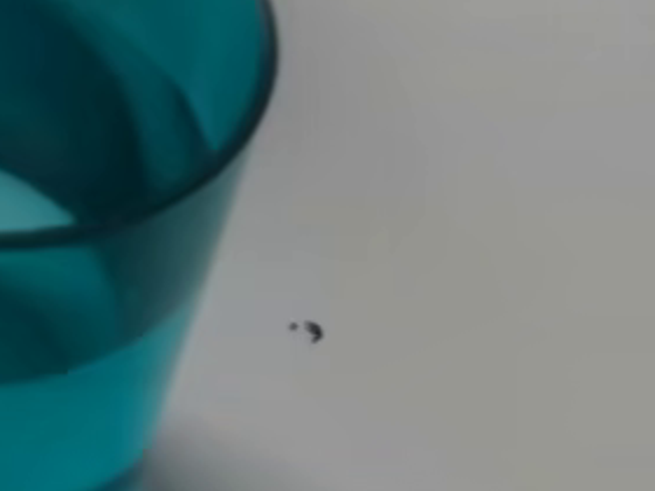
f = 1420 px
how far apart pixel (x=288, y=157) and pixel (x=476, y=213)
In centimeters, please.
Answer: about 4.0 cm
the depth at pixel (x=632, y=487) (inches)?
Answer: about 10.4 in
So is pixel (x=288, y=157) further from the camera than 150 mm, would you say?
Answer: yep
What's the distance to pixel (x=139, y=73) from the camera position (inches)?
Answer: about 7.9 in
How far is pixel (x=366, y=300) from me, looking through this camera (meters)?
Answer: about 0.274 m
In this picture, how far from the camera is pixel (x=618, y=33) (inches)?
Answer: about 13.4 in
